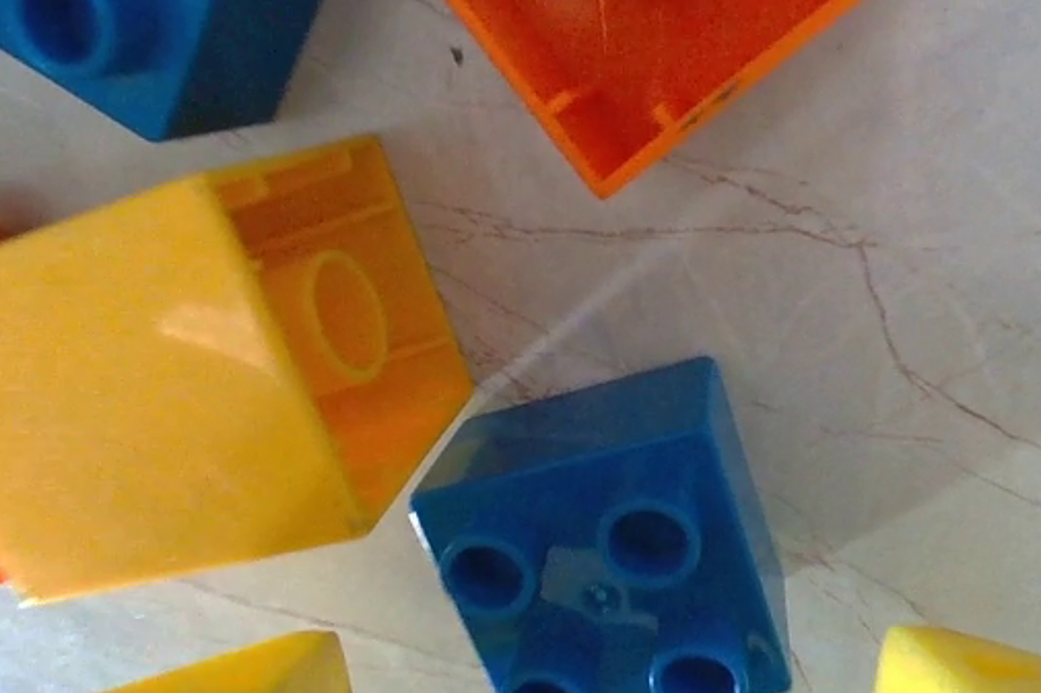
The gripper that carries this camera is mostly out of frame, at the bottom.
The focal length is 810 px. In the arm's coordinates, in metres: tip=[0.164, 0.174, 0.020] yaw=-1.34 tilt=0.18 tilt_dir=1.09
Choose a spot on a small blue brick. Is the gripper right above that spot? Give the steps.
Small blue brick: at (607, 559)
Spot straight below the gripper: (609, 671)
Error right in the image ≈ 0.001 m
Error up in the image ≈ 0.023 m
Image right, in the arm's axes = (cos(yaw), sin(yaw)) = (cos(-1.34), sin(-1.34)) = (0.229, -0.973)
Image up, in the arm's axes = (-sin(yaw), cos(yaw)) = (0.973, 0.229)
Move = error right × image right + error up × image up = 0.001 × (0.229, -0.973) + 0.023 × (0.973, 0.229) = (0.023, 0.004) m
New position = tip + move = (0.164, 0.174) + (0.023, 0.004) = (0.187, 0.178) m
Length of the move = √(0.023² + 0.004²) = 0.023 m
Lined up (within 0.02 m)? 0.023 ≥ 0.02, so no
